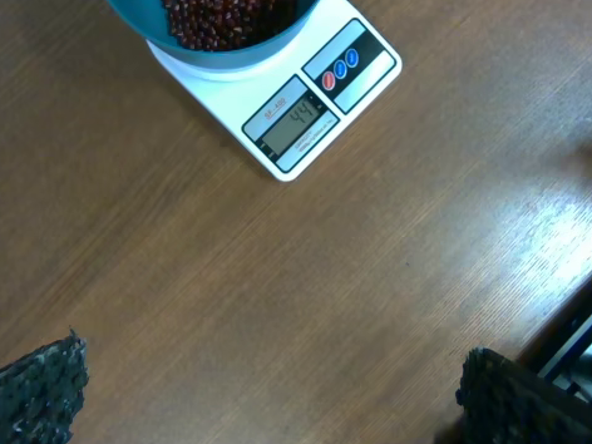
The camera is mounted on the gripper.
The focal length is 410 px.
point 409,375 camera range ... 35.7cm
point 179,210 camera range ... 35.7cm
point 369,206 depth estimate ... 36.6cm
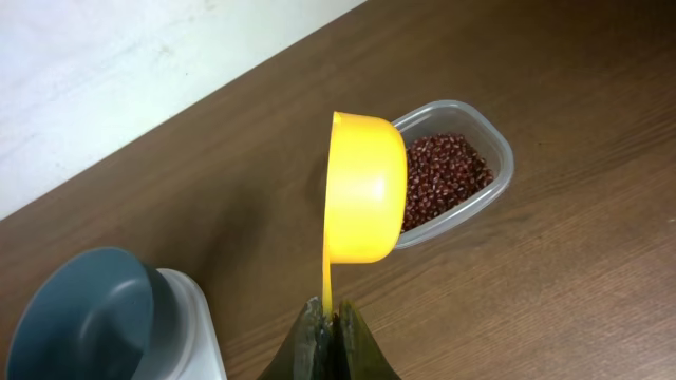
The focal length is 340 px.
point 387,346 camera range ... 33.6cm
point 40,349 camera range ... 35.3cm
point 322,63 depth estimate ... 53.0cm
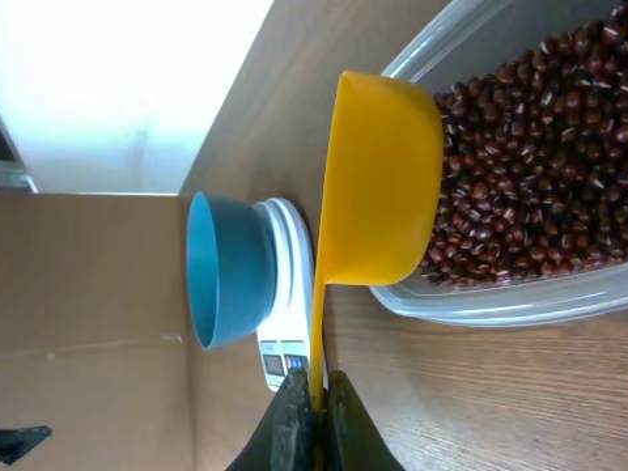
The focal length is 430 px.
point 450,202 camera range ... 19.8cm
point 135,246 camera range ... 121.0cm
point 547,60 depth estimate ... 16.3cm
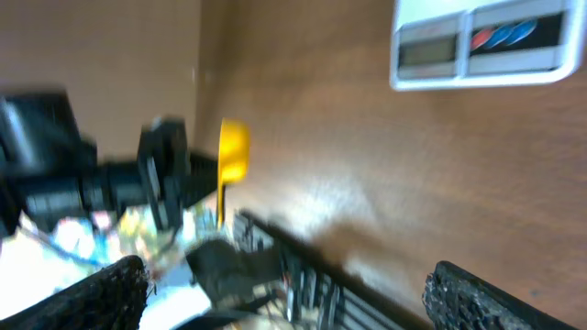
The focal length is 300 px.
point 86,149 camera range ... 28.3cm
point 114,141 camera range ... 84.5cm
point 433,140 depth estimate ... 31.1cm
